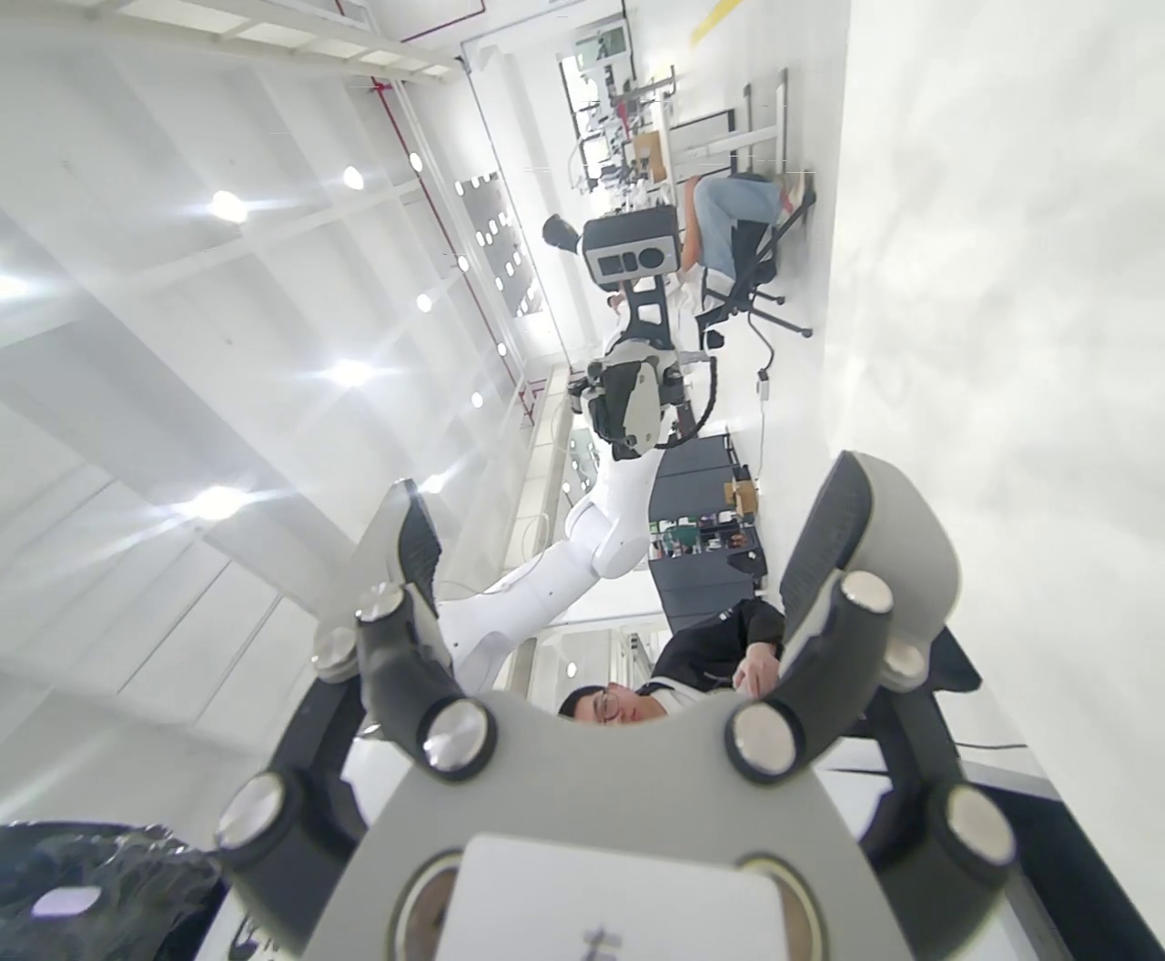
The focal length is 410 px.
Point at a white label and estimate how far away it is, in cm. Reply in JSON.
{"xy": [523, 899], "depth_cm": 4.4}
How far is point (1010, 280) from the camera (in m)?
0.217
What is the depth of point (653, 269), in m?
0.283
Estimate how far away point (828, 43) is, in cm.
152.2
